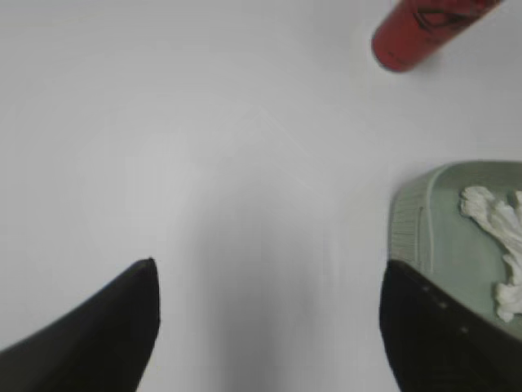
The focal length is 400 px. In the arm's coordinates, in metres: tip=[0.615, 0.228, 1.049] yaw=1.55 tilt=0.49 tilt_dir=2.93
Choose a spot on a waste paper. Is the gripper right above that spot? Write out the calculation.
Waste paper: pixel (497, 233)
Where the gripper would land: (234, 246)
Gap right in the picture: about 0.279 m
Gap up in the picture: about 0.017 m
Picture right, in the arm's axes = (cos(yaw), sin(yaw)) = (cos(1.55), sin(1.55)) = (0.021, 1.000)
Picture up, in the arm's axes = (-sin(yaw), cos(yaw)) = (-1.000, 0.021)
Move = gap right * picture right + gap up * picture up = 0.279 * (0.021, 1.000) + 0.017 * (-1.000, 0.021) = (-0.011, 0.279) m
Goal = tip + move = (0.615, 0.228) + (-0.011, 0.279) = (0.604, 0.507) m
Distance to move = sqrt((-0.011)^2 + 0.279^2) = 0.279 m
Lined up (within 0.02 m)? 0.279 >= 0.02, so no
